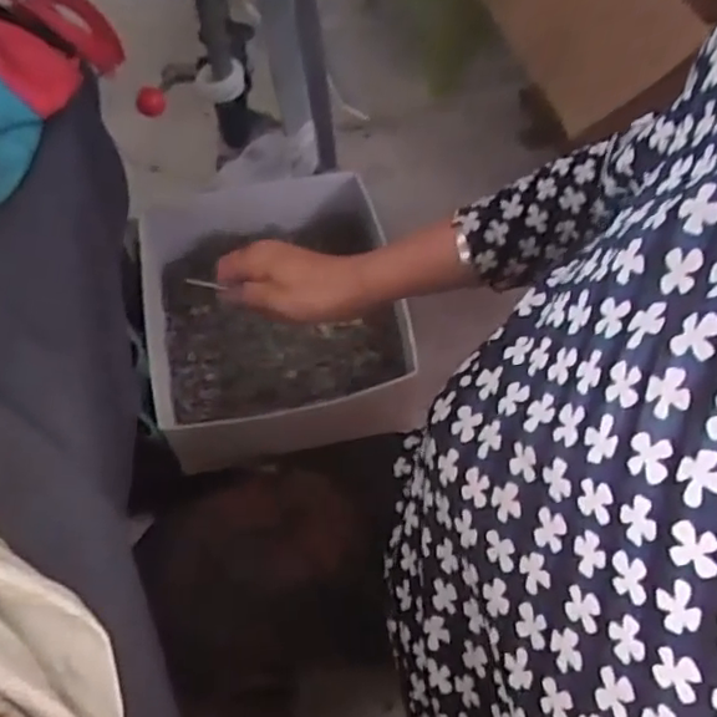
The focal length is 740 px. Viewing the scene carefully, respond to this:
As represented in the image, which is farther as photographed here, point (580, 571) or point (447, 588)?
point (447, 588)

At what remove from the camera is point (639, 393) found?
252 millimetres

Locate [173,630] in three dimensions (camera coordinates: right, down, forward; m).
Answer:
(-0.117, 0.172, 0.468)

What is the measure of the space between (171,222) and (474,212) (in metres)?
0.506

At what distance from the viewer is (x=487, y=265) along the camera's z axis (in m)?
0.515

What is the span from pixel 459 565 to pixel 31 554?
222 mm

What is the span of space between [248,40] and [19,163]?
0.641 metres

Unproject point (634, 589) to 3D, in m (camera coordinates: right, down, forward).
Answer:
(0.094, 0.079, 0.253)

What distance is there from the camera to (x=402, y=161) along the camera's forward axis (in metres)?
1.244

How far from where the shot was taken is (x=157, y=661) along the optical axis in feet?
1.296

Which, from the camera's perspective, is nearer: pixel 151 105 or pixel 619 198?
pixel 619 198

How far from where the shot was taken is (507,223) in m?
0.503

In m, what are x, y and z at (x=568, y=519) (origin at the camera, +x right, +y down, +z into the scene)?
(0.080, 0.062, 0.284)

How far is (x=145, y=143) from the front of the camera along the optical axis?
130.3 cm

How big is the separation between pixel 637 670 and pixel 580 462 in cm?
7.2

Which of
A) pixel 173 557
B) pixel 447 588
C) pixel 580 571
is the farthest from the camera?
pixel 173 557

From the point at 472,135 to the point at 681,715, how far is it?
46.18 inches

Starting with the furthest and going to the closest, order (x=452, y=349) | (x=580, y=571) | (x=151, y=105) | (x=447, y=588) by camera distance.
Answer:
1. (x=452, y=349)
2. (x=151, y=105)
3. (x=447, y=588)
4. (x=580, y=571)

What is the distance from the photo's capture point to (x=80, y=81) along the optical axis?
0.572 meters

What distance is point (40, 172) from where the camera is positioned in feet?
1.826

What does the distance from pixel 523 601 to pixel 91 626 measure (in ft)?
0.649

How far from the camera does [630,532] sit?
0.252 meters

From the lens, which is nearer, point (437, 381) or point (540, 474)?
point (540, 474)
